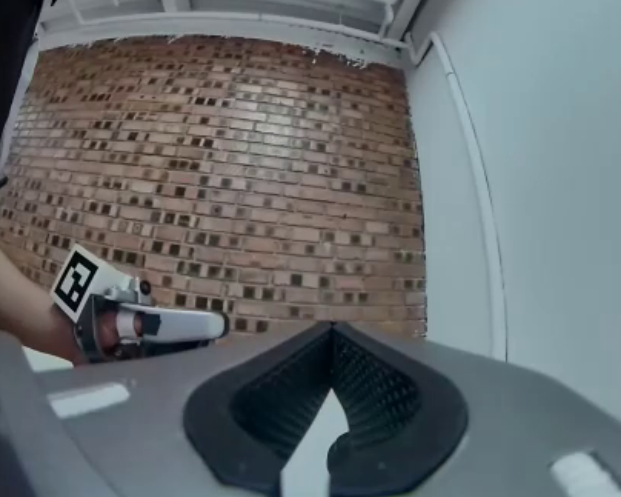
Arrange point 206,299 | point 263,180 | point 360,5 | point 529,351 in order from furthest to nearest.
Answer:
point 360,5 > point 263,180 > point 206,299 > point 529,351

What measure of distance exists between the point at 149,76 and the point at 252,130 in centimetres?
73.3

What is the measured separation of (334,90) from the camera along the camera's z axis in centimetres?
105.9

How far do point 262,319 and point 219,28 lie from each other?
162.2 centimetres

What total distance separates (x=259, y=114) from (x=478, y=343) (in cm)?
127.8

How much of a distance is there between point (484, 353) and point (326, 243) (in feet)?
2.23

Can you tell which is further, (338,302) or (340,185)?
(340,185)

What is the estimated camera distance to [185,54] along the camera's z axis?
986 mm

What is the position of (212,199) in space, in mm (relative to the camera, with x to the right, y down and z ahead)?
(-396, -189, 899)

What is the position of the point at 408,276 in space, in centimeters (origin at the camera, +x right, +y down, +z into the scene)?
(41.5, 12.7, 95.5)

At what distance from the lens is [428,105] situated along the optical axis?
93.6cm

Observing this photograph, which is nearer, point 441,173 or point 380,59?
point 441,173

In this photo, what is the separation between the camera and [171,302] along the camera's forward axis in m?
0.83

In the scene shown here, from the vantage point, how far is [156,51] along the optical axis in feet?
3.17

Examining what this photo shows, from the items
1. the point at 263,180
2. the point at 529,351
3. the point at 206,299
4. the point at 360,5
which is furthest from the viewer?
the point at 360,5

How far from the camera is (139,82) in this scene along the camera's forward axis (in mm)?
928

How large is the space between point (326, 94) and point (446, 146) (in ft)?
2.19

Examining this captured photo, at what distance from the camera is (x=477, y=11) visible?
492 mm

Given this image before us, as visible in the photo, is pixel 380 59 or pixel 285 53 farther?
pixel 380 59

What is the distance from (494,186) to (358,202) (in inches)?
21.14

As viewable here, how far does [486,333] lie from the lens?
0.60 metres

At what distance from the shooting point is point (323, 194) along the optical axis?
96.1 cm

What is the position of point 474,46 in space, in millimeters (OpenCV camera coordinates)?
(629, -767, 565)
